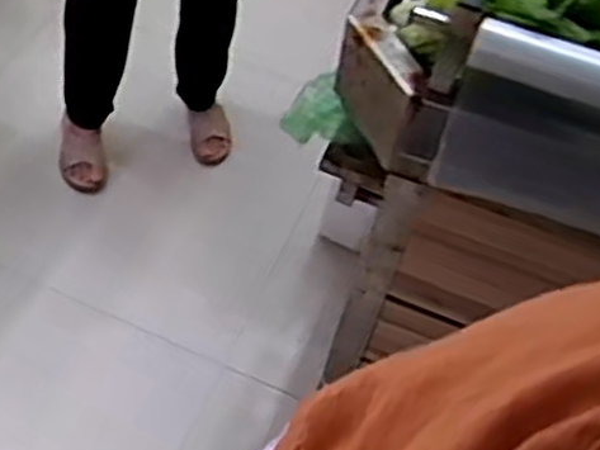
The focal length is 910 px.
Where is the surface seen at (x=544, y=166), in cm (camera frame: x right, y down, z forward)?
(24.6, -6.1, 97.7)

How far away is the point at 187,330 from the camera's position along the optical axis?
1773mm

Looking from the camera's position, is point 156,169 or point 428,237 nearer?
point 428,237

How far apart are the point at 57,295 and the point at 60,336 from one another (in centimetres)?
9.0

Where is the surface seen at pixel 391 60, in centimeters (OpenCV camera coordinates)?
(10.1, -18.6, 104.7)

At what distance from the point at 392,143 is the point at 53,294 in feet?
2.92

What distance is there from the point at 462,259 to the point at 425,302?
0.11 meters

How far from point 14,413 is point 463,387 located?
140.1cm

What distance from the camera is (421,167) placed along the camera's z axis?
1.07 meters

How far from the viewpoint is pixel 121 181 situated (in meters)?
1.90

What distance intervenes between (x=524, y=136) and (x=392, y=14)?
8.79 inches

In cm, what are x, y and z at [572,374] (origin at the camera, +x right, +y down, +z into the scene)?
(6.8, 3.8, 24.8)

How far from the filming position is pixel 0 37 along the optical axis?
1978 millimetres

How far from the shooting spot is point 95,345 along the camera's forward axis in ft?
5.42

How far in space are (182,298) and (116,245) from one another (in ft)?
0.57

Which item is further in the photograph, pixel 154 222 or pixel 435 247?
pixel 154 222

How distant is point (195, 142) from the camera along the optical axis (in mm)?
1954

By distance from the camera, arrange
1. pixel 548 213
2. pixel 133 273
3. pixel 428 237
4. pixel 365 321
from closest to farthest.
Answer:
pixel 548 213, pixel 428 237, pixel 365 321, pixel 133 273

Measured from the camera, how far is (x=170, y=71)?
1900 mm

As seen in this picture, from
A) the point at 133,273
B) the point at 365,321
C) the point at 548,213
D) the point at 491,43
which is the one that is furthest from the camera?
the point at 133,273

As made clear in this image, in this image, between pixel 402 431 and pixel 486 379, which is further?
pixel 402 431

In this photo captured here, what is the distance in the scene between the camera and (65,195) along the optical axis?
185.2cm

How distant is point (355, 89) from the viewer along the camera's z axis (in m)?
1.10
